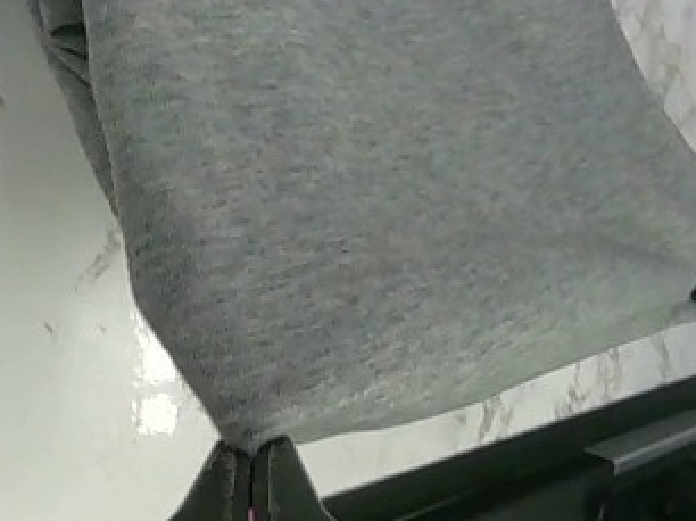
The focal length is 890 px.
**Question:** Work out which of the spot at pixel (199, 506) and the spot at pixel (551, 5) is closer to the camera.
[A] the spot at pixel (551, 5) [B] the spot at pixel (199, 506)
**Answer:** B

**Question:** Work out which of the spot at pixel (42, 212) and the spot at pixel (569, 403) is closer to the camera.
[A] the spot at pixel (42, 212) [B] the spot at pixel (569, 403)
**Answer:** A

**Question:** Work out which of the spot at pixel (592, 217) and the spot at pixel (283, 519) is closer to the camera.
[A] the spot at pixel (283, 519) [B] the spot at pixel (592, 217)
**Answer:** A

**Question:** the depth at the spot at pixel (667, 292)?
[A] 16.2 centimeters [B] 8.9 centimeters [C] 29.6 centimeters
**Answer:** C

